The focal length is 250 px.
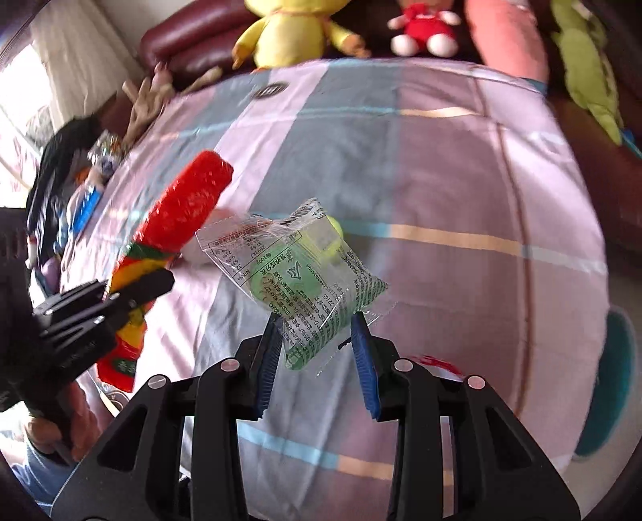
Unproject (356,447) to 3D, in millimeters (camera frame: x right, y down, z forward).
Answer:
(30, 145, 147)

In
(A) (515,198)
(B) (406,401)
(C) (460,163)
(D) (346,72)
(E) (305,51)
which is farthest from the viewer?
(E) (305,51)

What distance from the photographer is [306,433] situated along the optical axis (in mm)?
161

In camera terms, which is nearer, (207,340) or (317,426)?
(317,426)

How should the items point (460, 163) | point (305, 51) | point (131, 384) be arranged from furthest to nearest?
1. point (305, 51)
2. point (460, 163)
3. point (131, 384)

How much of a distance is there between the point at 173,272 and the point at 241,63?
26.60 inches

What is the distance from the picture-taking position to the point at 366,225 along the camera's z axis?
0.744 ft

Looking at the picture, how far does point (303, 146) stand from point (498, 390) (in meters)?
0.338

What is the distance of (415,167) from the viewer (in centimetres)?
24.4

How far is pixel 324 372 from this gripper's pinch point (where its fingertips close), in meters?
0.074

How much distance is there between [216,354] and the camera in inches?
8.07

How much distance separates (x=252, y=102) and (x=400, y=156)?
33.0 cm

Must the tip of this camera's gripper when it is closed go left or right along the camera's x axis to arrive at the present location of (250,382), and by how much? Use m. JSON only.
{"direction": "left", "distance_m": 0.023}

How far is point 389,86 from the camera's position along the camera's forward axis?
0.325m

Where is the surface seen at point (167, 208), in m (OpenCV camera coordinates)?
(-0.095, -0.032, 0.133)

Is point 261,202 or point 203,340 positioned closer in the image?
point 203,340

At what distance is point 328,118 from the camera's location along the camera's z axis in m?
0.316

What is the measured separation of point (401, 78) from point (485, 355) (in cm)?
43.4

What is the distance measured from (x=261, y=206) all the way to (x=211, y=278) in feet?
0.317

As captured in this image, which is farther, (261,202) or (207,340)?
(261,202)

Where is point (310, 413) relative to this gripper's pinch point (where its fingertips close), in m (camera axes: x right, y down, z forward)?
(-0.006, 0.086, 0.038)

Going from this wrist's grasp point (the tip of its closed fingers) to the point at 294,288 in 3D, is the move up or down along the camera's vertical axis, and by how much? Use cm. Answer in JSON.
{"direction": "up", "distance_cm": 2.2}

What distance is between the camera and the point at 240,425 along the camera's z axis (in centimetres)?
17.2

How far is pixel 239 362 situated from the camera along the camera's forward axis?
0.077 meters

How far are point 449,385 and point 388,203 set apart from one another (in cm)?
19.4

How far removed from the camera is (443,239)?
202 millimetres

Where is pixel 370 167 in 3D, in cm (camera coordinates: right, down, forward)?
(5.9, -10.1, 25.6)
